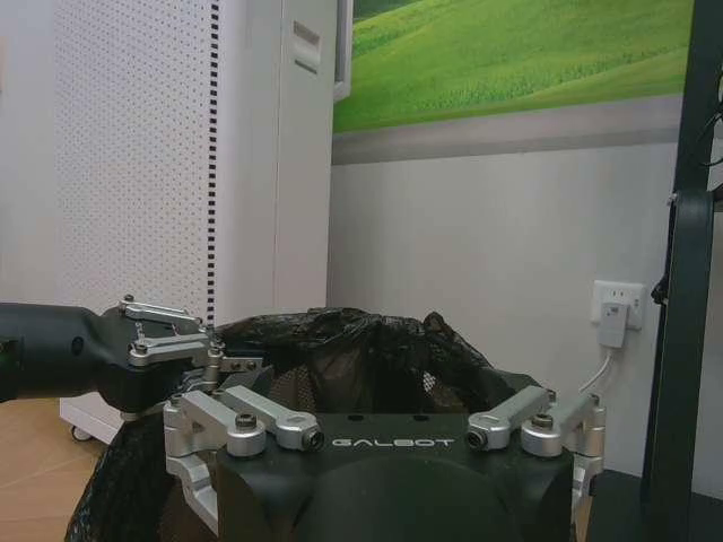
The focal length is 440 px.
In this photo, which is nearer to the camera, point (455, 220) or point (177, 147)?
point (177, 147)

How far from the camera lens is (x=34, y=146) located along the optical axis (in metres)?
1.101

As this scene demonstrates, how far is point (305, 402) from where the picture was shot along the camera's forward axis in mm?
282

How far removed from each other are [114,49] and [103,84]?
7.0cm

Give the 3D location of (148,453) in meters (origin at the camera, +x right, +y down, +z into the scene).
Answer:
(-0.109, 0.094, 0.230)

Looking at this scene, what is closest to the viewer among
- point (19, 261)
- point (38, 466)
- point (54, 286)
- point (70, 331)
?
point (70, 331)

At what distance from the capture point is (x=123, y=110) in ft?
2.620

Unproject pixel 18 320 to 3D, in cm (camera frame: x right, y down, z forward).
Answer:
(-16.5, 2.2, 21.5)

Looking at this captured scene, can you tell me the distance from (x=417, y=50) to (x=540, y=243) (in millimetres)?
539

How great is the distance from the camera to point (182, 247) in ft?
2.384

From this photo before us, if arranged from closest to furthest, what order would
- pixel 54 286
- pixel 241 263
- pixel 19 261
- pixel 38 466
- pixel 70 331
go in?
pixel 70 331 < pixel 241 263 < pixel 38 466 < pixel 54 286 < pixel 19 261

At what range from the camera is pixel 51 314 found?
227 millimetres

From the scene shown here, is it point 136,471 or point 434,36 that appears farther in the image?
point 434,36

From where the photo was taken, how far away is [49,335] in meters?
0.218

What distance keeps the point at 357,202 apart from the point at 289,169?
0.392m

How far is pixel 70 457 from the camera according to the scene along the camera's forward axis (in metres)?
0.947

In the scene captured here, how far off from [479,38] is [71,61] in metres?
0.854

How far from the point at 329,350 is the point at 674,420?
513 millimetres

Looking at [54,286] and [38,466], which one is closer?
[38,466]

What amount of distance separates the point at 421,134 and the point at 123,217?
67.0cm

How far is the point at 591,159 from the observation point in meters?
0.850

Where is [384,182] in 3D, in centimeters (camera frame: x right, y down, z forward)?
(7.3, -23.2, 111.6)

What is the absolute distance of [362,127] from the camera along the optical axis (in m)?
1.143
